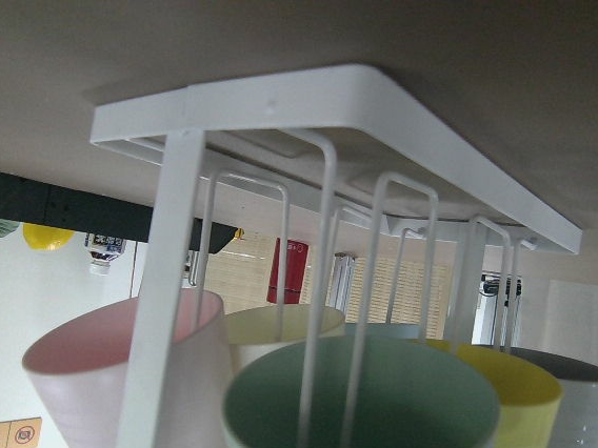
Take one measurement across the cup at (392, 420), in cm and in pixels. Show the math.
True span ≈ 8.1 cm
Edge pixels: (224, 420), (497, 420)
Apparent span = 497 - 224 = 273 px
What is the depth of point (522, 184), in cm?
19.9
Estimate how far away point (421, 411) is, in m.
0.179
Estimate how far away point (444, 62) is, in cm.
10.6
